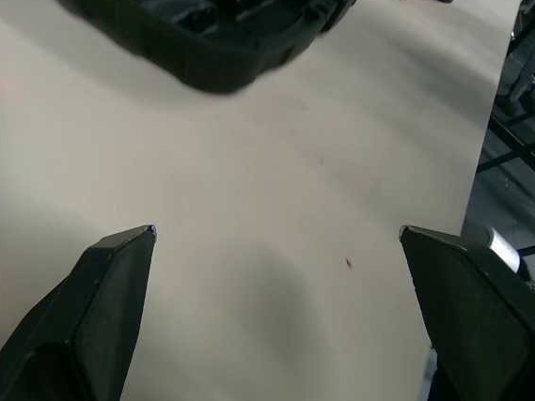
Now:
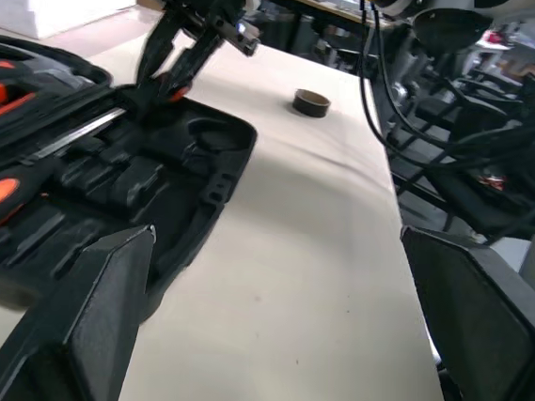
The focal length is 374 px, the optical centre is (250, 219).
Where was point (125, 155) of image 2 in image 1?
out of view
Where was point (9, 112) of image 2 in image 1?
out of view
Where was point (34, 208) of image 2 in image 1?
out of view
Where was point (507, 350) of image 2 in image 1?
on the gripper
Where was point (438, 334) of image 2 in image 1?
on the gripper
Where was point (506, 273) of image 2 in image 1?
on the gripper
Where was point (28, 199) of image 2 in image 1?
out of view
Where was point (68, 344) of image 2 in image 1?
on the gripper
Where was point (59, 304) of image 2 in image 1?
on the gripper
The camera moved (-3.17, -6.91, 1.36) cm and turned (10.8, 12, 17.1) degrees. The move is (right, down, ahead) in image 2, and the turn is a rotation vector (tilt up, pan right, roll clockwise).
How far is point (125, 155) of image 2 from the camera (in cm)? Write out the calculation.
Match in image 1: out of view, so can't triangulate
Estimated depth ≈ 25.6 cm
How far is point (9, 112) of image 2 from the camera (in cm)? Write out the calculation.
Match in image 1: out of view, so can't triangulate
Estimated depth ≈ 24.2 cm
